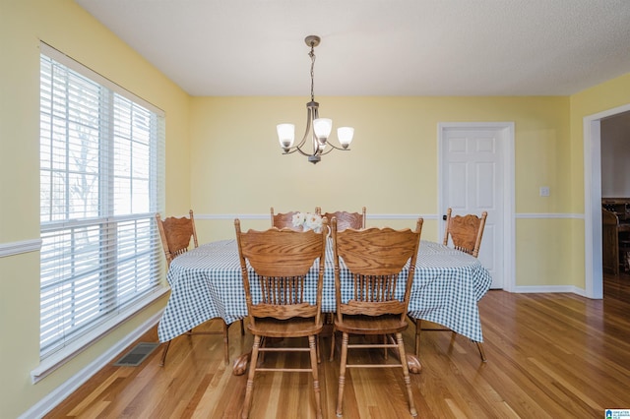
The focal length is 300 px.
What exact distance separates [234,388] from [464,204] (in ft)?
10.5

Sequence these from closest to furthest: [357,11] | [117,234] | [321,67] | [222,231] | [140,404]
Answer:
1. [140,404]
2. [357,11]
3. [117,234]
4. [321,67]
5. [222,231]

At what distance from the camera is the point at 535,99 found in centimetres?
355

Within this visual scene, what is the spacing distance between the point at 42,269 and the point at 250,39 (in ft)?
6.62

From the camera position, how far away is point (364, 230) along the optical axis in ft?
4.75

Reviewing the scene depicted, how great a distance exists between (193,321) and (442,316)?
1.47 meters

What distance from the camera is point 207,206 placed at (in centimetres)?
357

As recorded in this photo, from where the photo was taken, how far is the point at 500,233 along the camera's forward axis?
3668mm

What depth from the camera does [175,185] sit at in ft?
10.5

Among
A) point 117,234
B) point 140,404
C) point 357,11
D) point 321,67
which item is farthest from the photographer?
point 321,67

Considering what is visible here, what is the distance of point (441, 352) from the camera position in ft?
7.06

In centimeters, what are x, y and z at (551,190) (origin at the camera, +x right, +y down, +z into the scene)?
(287, -23, 359)

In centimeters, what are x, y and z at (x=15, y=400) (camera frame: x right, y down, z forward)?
(-145, 93, 143)

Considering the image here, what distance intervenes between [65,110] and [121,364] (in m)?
1.68

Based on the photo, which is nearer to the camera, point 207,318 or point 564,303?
point 207,318

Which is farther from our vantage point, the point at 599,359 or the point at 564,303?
the point at 564,303

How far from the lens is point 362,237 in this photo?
146 centimetres

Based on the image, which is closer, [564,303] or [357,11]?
[357,11]

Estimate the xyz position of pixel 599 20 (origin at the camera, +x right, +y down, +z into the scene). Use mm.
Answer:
(1955, -1300, 2033)

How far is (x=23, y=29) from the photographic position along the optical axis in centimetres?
150

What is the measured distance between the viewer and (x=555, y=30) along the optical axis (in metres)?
2.16

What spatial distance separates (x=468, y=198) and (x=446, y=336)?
190cm

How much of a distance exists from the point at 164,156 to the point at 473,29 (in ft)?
9.47
